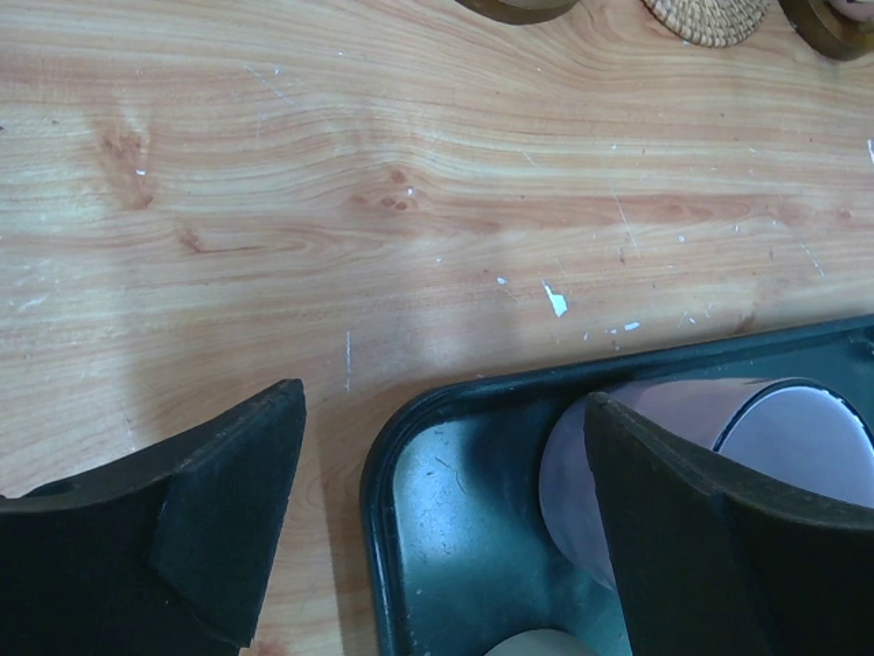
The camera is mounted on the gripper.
The lateral correction needed for the black tray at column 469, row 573 is to the right.
